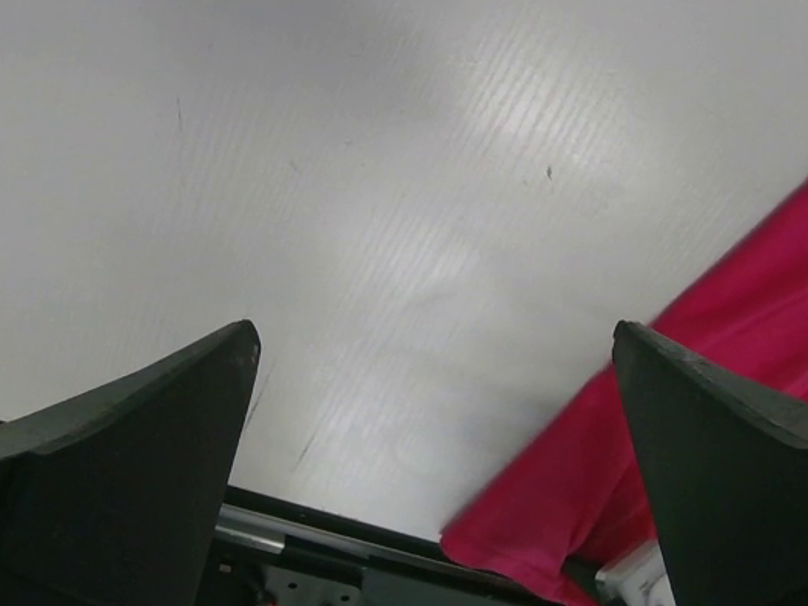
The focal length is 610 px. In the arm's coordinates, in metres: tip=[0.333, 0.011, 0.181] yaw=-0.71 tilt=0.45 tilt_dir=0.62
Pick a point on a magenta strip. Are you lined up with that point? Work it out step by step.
Magenta strip: pixel (776, 346)
Spot straight below the gripper: (384, 151)
Error right in the picture ≈ 0.235 m
Error up in the picture ≈ -0.123 m
Picture right, in the arm's axes = (cos(yaw), sin(yaw)) = (cos(-0.71), sin(-0.71)) = (0.758, -0.652)
Picture up, in the arm's axes = (-sin(yaw), cos(yaw)) = (0.652, 0.758)
Move = error right · picture right + error up · picture up = 0.235 · (0.758, -0.652) + (-0.123) · (0.652, 0.758) = (0.098, -0.246) m
Target = tip + move = (0.333, 0.011) + (0.098, -0.246) = (0.431, -0.235) m
Length of the move = √(0.098² + (-0.246)²) = 0.265 m
Lined up (within 0.02 m)? 0.265 ≥ 0.02, so no
